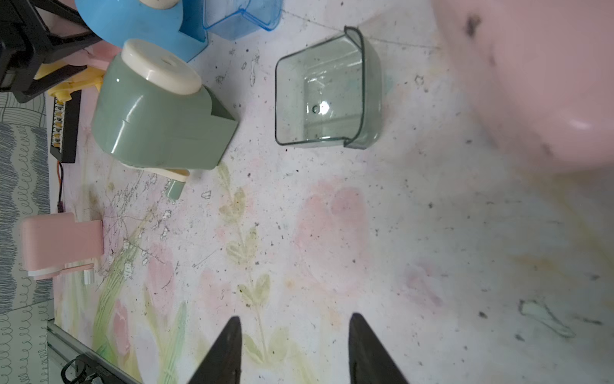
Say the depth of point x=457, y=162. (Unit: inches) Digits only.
5.2
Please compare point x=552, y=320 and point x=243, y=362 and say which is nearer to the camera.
point x=552, y=320
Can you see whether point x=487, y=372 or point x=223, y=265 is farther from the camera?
point x=223, y=265
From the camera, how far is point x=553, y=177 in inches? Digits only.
4.5
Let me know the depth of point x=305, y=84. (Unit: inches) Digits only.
6.9
